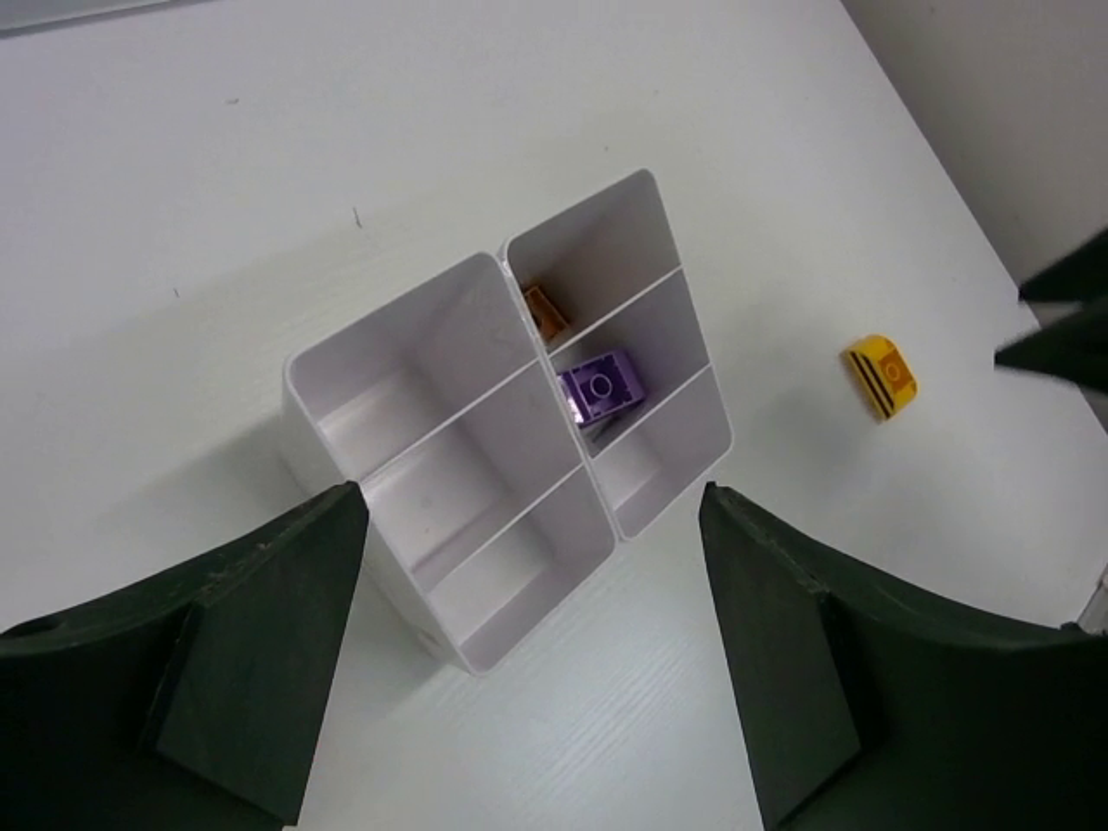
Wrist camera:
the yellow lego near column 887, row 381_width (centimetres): 4.0
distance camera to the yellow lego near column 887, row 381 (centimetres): 51.7
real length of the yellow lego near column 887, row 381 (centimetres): 5.9
